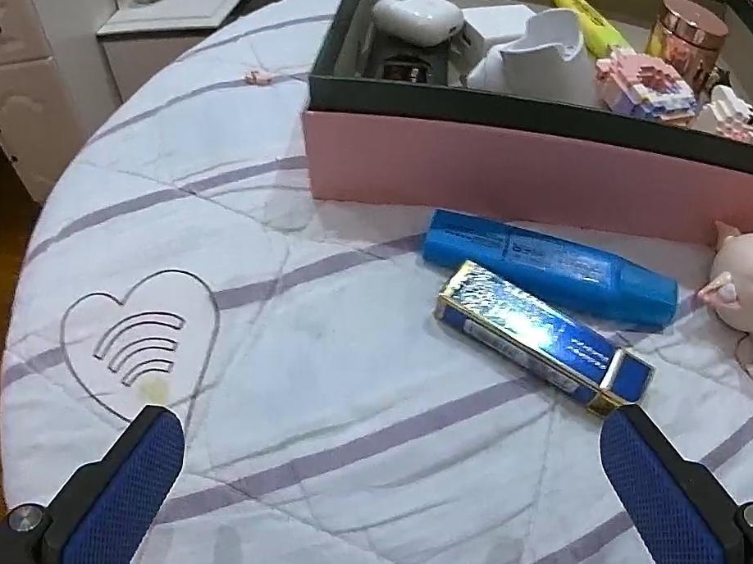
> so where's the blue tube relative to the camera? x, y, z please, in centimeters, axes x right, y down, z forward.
(6.0, 0.3, 17.9)
